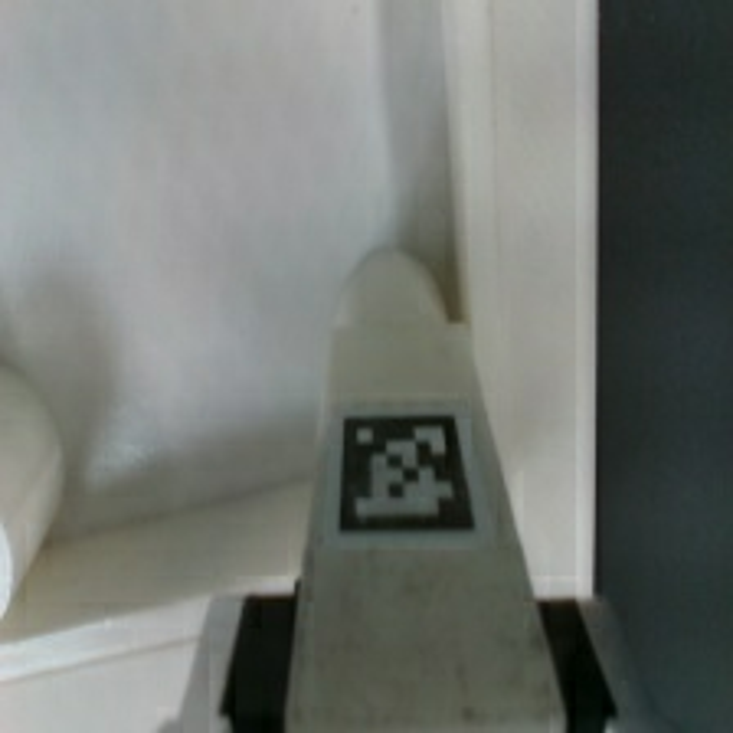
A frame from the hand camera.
**Camera distance of pixel (571,577)? Roughly is fine. Say it as you would aloud.**
five inches

**What's the z-distance of the white tray floor at (165,296) from the camera? Roughly is fine. Say it as you would aloud.**
six inches

**checking depth order, pixel (233,577) or pixel (705,564) nearer the camera?**
pixel (233,577)

**Which of pixel (715,148) and pixel (531,211) is the camera farther from?**
pixel (715,148)

**From the camera's point of view, is pixel (656,417) more than 3 inches away? Return a boolean.**
true

**Measure pixel (715,148) to the white tray floor at (165,296), straight line. Roughly is fine. Say it as you would aloud.**
six inches

**What's the z-distance of pixel (243,472) from the camera? Roughly is fine. Say it as you would aloud.**
six inches

